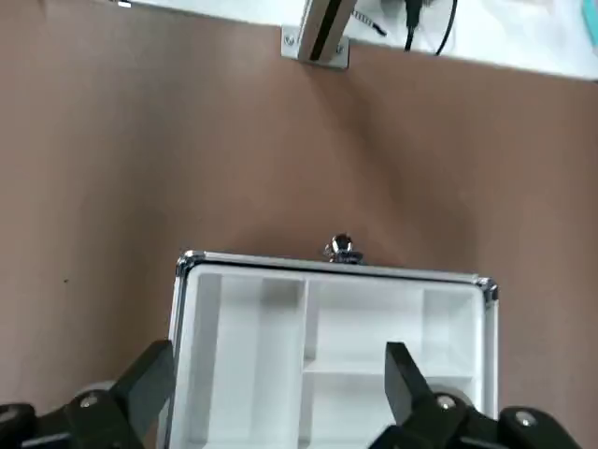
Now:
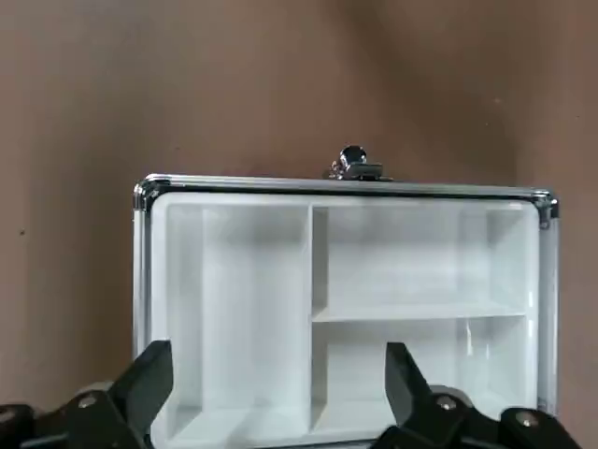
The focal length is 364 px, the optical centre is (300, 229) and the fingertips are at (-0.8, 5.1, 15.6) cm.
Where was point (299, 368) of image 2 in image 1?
[290, 411]
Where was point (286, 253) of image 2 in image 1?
[285, 316]
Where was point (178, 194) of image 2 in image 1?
[208, 265]
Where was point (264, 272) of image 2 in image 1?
[267, 330]
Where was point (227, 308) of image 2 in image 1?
[236, 357]
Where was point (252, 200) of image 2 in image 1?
[263, 273]
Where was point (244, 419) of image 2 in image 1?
out of view
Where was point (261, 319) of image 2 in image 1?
[262, 368]
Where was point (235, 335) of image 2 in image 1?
[240, 380]
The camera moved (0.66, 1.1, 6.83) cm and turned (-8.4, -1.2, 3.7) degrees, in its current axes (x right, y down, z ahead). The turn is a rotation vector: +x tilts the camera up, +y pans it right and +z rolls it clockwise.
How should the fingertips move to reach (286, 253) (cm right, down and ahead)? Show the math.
Same point in image 1: (285, 316)
Lens distortion: small
With the camera's turn undone = (285, 316) rotated by (8.4, 1.2, -3.7) degrees = (297, 262)
Disparity in x = 297 - 286 = 11 px
Pixels from centre = 297 - 300 = -3 px
Depth = (focal length * move right - pixels from centre * move ahead) / disparity = (364 * 0.66 - (-3) * 6.83) / 11 = (240.24 - (-20.49)) / 11 = 260.73 / 11 = 23.7 cm
Right of the camera = (x - centre x) * depth / focal length = (286 - 300) * 23.7 / 364 = -0.9 cm
Down from the camera = (y - centre y) * depth / focal length = (253 - 229) * 23.7 / 364 = 1.6 cm
From the fingertips = (right, down, depth) - fingertips = (-0.9, 1.6, 23.7) - (-0.8, 5.1, 15.6) = (-0.1, -3.5, 8.1) cm
If I closed now, would that point be between the fingertips? no
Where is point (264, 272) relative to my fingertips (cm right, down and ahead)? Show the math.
Same point in image 1: (267, 330)
Lens distortion: small
With the camera's turn undone = (267, 330) rotated by (8.4, 1.2, -3.7) degrees = (280, 276)
Disparity in x = 280 - 264 = 16 px
Pixels from centre = 280 - 300 = -20 px
Depth = (focal length * move right - pixels from centre * move ahead) / disparity = (364 * 0.66 - (-20) * 6.83) / 16 = (240.24 - (-136.6)) / 16 = 376.84 / 16 = 23.6 cm
Right of the camera = (x - centre x) * depth / focal length = (264 - 300) * 23.6 / 364 = -2.3 cm
Down from the camera = (y - centre y) * depth / focal length = (272 - 229) * 23.6 / 364 = 2.8 cm
From the fingertips = (right, down, depth) - fingertips = (-2.3, 2.8, 23.6) - (-0.8, 5.1, 15.6) = (-1.5, -2.3, 8.0) cm
If I closed now, would that point be between the fingertips? no
